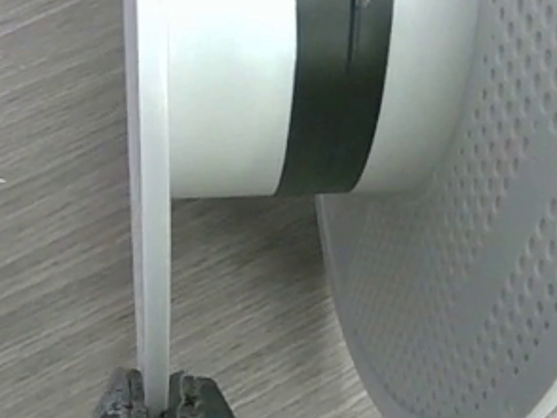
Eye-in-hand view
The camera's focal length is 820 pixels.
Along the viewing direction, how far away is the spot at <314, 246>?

Roughly 0.278 metres

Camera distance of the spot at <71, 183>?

Roughly 0.275 metres

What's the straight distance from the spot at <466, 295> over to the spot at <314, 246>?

Roughly 0.115 metres

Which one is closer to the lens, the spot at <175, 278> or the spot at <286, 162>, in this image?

The spot at <286, 162>

